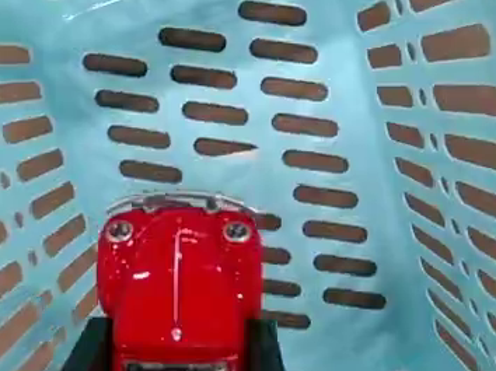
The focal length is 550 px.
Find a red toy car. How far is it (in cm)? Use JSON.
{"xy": [178, 303], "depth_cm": 13.1}
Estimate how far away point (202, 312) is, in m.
0.130
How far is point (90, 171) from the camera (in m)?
0.323
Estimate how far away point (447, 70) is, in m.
0.193
